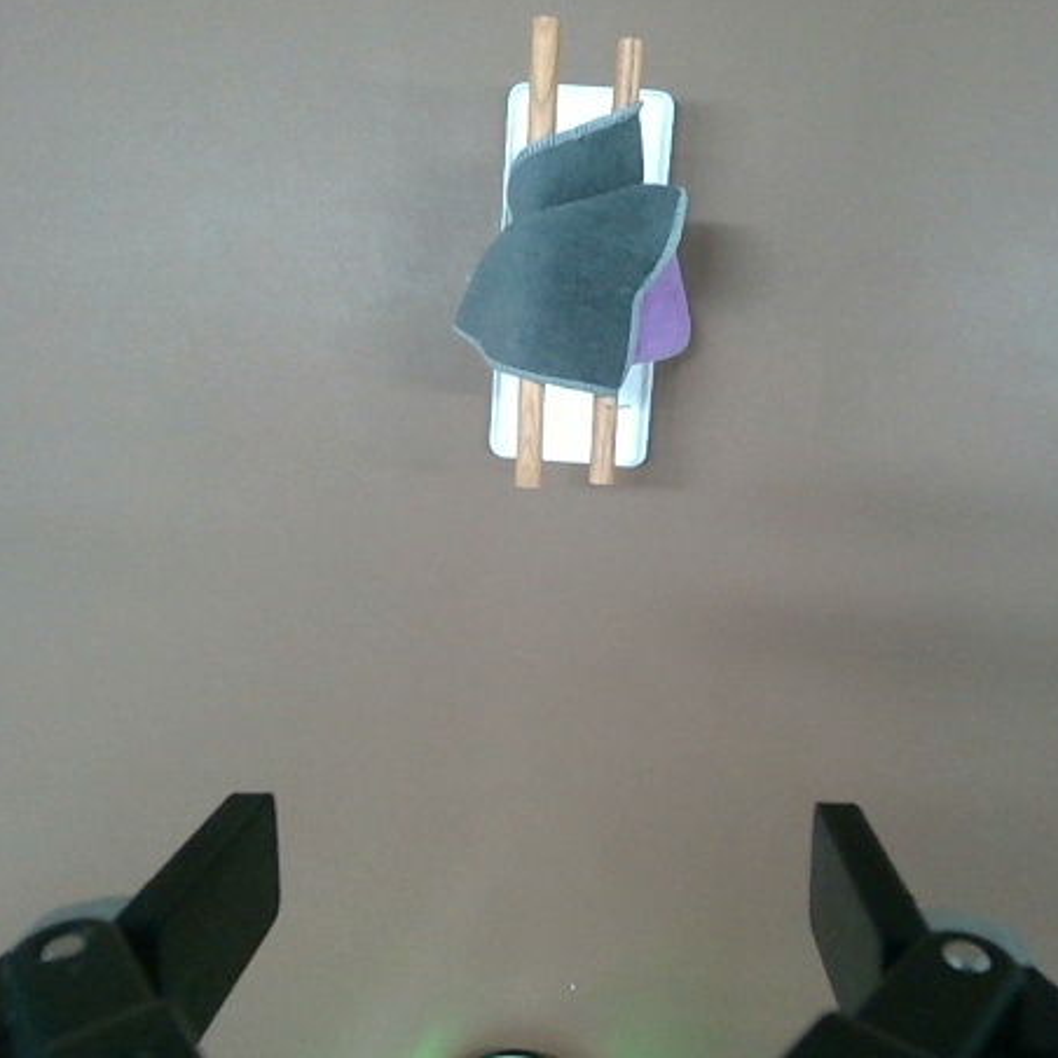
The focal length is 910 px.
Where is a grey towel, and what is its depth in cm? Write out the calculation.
Location: (558, 286)
Edges: (532, 378), (630, 108)
Size in pixels = sqrt((630 - 532)^2 + (378 - 108)^2) = 287 px
Actual size ≈ 15.1 cm
Distance = focal length * actual size / size in pixels = 910 * 15.1 / 287 = 47.9 cm
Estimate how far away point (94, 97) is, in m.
0.593
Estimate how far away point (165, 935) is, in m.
0.115
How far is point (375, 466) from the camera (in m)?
0.624
